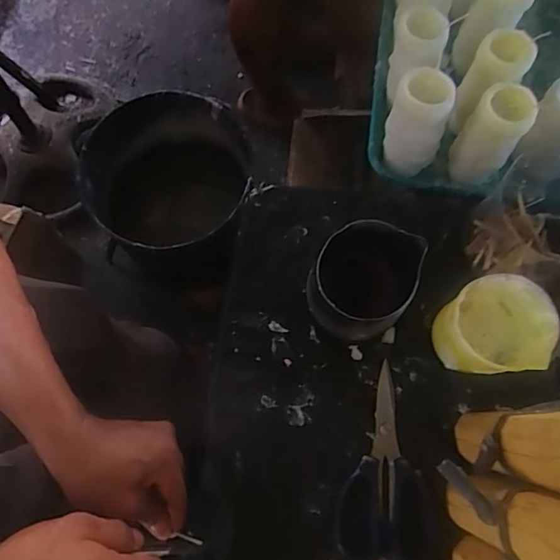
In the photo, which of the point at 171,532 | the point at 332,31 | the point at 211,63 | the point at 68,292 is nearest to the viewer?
the point at 171,532

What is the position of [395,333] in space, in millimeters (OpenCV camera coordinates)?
(106, 49, 464)

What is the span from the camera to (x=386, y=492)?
431 mm

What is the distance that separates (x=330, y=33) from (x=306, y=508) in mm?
1202

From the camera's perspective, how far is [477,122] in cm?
46.9

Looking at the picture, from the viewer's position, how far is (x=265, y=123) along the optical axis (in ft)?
4.765

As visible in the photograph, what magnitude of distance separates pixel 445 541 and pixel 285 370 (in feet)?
0.632

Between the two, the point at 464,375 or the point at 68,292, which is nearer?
the point at 464,375

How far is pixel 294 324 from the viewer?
47.1 centimetres

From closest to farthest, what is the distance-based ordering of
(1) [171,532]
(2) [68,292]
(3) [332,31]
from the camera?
(1) [171,532], (2) [68,292], (3) [332,31]

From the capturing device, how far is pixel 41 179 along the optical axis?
1373mm

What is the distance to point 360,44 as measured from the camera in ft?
4.120

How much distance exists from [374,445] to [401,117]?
1.005 ft

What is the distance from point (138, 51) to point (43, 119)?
1.242 ft

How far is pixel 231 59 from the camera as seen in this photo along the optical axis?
4.937 feet

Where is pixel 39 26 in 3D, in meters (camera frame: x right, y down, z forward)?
(-0.758, -0.797, 1.588)

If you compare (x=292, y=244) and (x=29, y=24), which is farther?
(x=29, y=24)

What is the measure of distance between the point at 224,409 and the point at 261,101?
115.5 centimetres

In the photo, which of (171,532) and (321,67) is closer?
(171,532)

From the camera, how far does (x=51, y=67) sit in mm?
1566

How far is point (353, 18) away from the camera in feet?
4.069

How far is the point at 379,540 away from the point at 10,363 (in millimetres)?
324

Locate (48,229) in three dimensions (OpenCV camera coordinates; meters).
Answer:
(-0.520, -0.112, 1.134)
